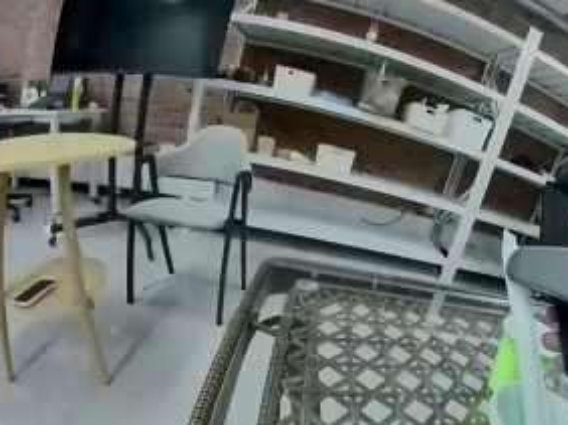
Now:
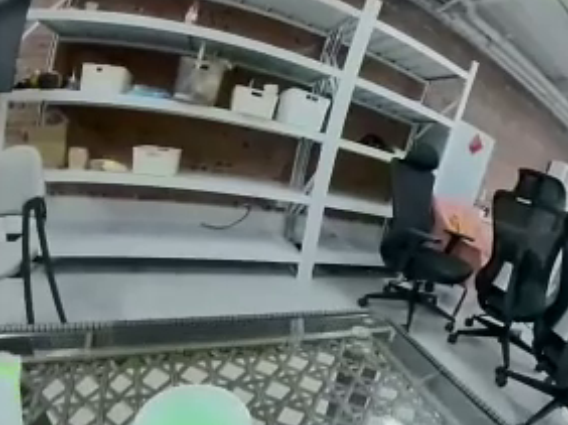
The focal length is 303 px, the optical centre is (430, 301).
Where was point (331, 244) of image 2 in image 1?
[472, 254]
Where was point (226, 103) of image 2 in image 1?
[402, 117]
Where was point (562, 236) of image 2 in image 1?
out of view
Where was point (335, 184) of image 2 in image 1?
[487, 199]
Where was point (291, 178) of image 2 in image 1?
[443, 189]
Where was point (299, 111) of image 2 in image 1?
[465, 130]
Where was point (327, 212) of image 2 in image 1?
[476, 224]
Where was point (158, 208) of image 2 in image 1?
[324, 199]
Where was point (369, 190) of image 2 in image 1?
[515, 208]
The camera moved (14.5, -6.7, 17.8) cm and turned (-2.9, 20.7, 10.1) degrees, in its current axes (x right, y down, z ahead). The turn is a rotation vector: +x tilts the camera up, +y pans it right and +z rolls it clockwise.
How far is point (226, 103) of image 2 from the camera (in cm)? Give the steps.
Match in image 1: (402, 117)
Lens distortion: too large to triangulate
Depth by eye ≈ 172.2 cm
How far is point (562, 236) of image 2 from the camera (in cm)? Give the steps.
Match in image 1: out of view, so can't triangulate
Depth by eye ≈ 135.8 cm
